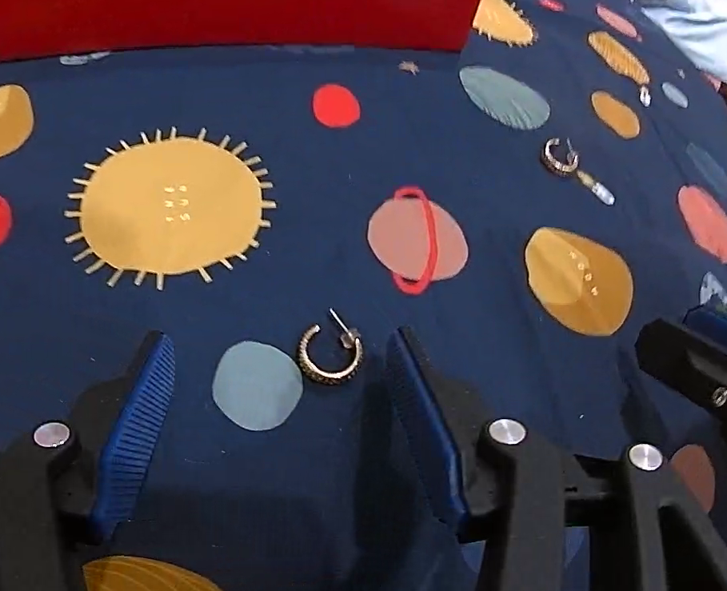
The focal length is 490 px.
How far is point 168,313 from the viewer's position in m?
0.131

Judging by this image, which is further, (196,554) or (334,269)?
(334,269)

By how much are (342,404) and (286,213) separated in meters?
0.066

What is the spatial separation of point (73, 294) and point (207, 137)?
0.078 metres

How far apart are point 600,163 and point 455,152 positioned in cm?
8.1

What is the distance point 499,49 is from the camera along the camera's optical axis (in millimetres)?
247

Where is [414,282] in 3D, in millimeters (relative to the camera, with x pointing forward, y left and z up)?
(155, -16, 4)

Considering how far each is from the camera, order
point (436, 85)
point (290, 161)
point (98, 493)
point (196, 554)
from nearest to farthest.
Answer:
point (98, 493), point (196, 554), point (290, 161), point (436, 85)

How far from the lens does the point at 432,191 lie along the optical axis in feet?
0.580

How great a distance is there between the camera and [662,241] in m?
0.194

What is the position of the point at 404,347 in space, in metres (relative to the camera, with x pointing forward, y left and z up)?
(0.115, -0.010, -0.012)

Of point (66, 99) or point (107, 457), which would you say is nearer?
point (107, 457)

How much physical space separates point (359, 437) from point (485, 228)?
0.290ft

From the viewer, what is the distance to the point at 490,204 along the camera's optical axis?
0.589ft

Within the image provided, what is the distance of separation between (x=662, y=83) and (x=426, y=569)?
348mm

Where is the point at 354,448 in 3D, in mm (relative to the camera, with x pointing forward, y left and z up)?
(125, 1, -40)

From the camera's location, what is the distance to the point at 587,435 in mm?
140

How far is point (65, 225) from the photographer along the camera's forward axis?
13.5cm

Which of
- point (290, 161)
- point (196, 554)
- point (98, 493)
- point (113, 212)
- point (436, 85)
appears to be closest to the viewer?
point (98, 493)

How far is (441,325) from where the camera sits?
14.9cm

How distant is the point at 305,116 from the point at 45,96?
11.1 cm

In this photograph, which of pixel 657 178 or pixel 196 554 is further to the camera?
pixel 657 178

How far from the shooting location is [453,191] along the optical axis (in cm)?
17.9
